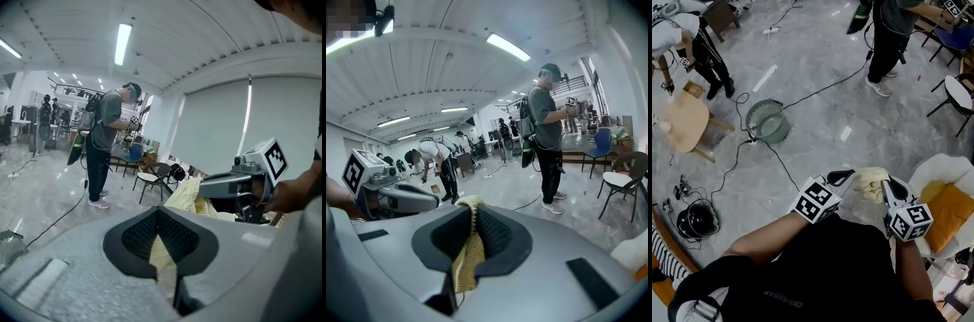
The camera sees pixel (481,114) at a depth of 16.4 feet.
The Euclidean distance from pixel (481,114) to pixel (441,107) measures 7.2 feet.
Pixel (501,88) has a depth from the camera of 10.9 feet.
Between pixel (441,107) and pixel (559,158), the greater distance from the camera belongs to pixel (441,107).
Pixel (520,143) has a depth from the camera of 13.0 feet.
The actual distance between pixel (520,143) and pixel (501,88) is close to 8.0 feet.
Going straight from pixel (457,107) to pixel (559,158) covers 13.3 feet.
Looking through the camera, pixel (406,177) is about 11.8 feet away.
